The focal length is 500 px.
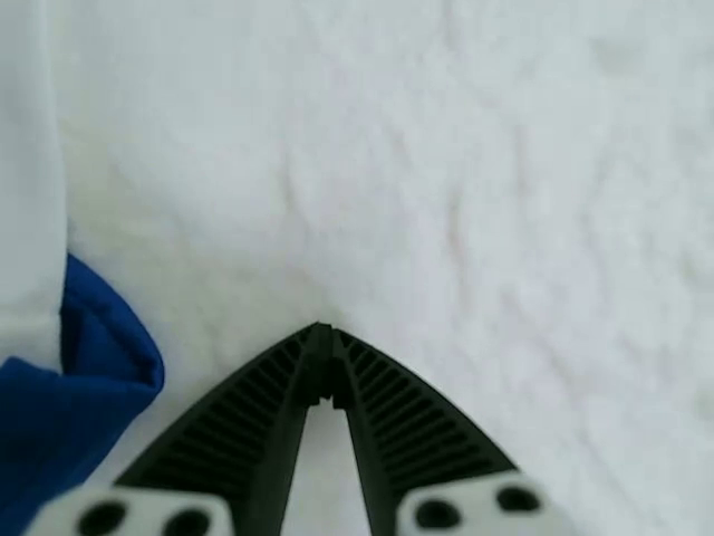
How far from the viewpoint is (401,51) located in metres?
0.12

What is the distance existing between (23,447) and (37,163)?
62 mm

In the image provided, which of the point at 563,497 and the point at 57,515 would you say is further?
the point at 563,497

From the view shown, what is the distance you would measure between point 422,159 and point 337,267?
0.03 metres

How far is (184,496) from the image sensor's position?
77mm

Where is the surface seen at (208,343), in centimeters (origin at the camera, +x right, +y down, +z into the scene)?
(-3.7, 1.9, 12.5)

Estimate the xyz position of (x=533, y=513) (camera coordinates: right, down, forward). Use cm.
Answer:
(2.6, 3.6, 7.5)

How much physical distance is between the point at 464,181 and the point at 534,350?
0.04m

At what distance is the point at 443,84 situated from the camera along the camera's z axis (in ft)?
0.38

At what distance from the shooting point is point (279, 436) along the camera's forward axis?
91 millimetres

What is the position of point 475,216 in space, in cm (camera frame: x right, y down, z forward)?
(2.8, -1.2, 12.0)

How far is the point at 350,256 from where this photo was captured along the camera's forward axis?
122 mm

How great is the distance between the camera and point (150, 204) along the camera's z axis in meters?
0.12

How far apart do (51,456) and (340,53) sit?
112mm

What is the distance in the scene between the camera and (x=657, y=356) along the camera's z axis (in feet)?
0.40

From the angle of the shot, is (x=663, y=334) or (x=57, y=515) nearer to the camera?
(x=57, y=515)

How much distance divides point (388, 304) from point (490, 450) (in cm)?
4.5

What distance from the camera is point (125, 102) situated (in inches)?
4.64

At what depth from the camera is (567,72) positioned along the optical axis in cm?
11.5

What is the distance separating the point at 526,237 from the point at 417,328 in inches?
1.33

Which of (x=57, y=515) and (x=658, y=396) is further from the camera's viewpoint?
(x=658, y=396)
